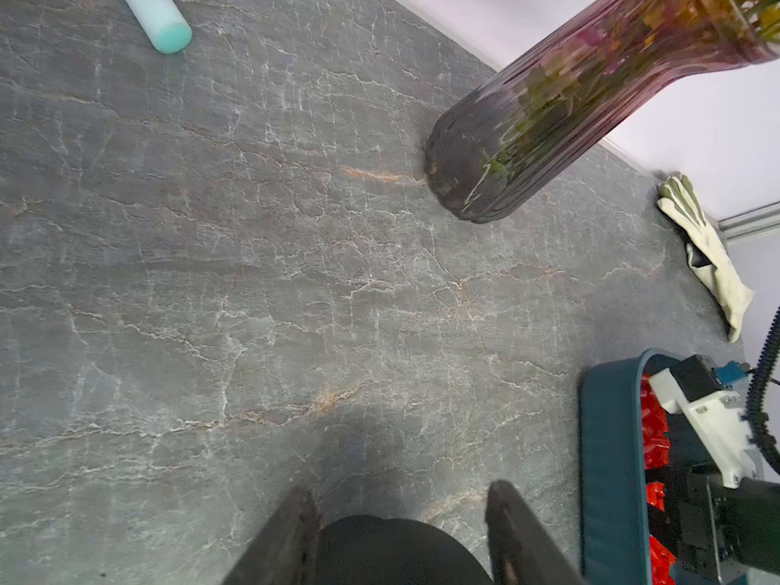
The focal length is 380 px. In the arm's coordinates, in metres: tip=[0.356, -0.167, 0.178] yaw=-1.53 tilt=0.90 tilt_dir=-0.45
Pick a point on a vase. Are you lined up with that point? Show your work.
Vase: pixel (669, 26)
Going straight down, the gripper lands at: (259, 454)
Error right in the picture ≈ 0.141 m
Error up in the picture ≈ 0.195 m
Picture right, in the arm's axes = (cos(yaw), sin(yaw)) = (cos(-1.53), sin(-1.53)) = (0.041, -0.999)
Picture up, in the arm's axes = (-sin(yaw), cos(yaw)) = (0.999, 0.041)
Move = error right * picture right + error up * picture up = 0.141 * (0.041, -0.999) + 0.195 * (0.999, 0.041) = (0.201, -0.133) m
Goal = tip + move = (0.356, -0.167) + (0.201, -0.133) = (0.557, -0.300) m
Distance to move = sqrt(0.201^2 + (-0.133)^2) = 0.241 m
Lined up (within 0.02 m)? 0.241 >= 0.02, so no
